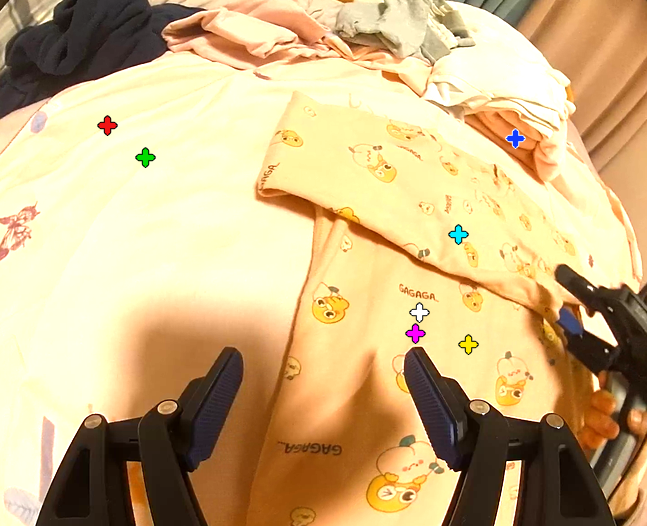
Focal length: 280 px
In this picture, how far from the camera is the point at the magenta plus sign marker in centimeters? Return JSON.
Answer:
{"value_cm": 16.3}
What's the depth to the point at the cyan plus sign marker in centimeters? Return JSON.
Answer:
{"value_cm": 22.0}
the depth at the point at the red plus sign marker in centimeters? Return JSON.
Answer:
{"value_cm": 17.2}
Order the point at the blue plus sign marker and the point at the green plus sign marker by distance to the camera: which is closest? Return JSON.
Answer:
{"value": "point at the green plus sign marker"}
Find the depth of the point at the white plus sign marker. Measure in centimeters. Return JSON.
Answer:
{"value_cm": 17.2}
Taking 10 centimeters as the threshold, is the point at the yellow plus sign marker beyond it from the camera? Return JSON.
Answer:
{"value": true}
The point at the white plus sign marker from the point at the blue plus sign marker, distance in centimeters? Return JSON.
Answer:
{"value_cm": 42.2}
